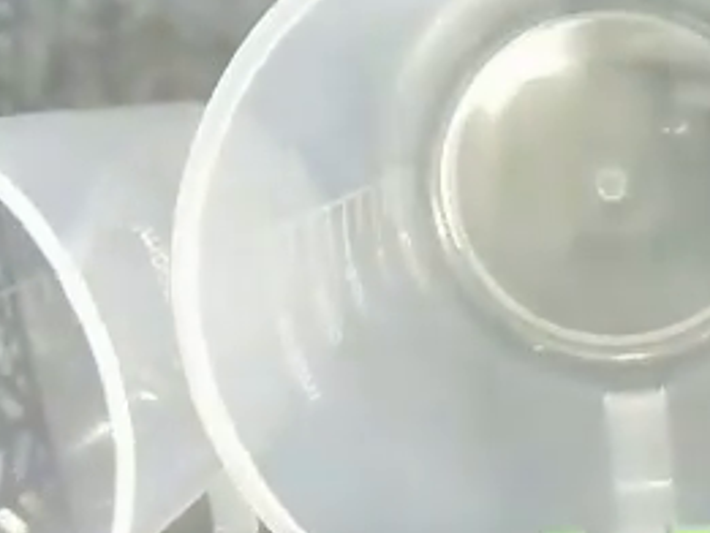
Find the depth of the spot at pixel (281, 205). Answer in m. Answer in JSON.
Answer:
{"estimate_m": 0.141}
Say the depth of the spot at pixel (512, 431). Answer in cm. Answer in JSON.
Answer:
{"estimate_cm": 18.1}
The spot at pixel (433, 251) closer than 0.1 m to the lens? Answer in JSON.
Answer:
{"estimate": false}
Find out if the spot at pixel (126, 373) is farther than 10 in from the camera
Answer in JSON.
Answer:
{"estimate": false}
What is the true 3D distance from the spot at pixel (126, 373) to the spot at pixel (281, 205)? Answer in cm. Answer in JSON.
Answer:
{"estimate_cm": 3.4}
